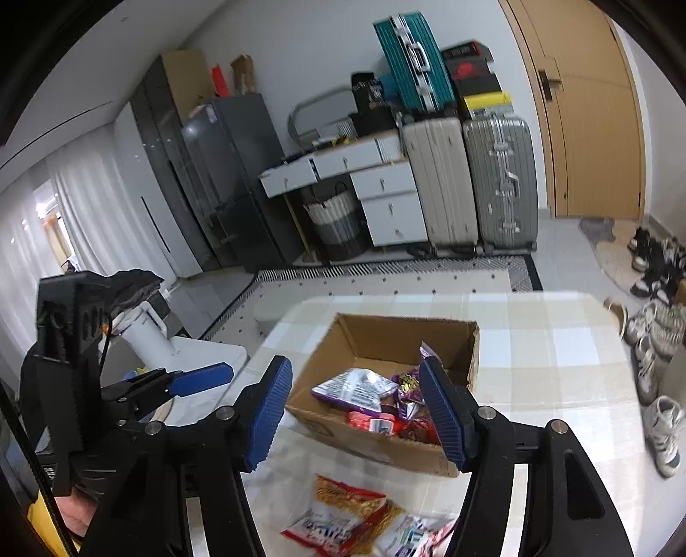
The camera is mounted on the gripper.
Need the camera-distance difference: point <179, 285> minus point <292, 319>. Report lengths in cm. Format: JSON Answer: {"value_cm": 264.8}
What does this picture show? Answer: A black gripper with blue pads reaches over a table with a checked cloth, where snack packets lie in and in front of an open cardboard box, in a room with suitcases, a white desk and shoes by a wooden door.
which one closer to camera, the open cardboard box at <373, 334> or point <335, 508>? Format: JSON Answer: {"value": "point <335, 508>"}
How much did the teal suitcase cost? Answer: The photo can't tell me what the suitcase cost.
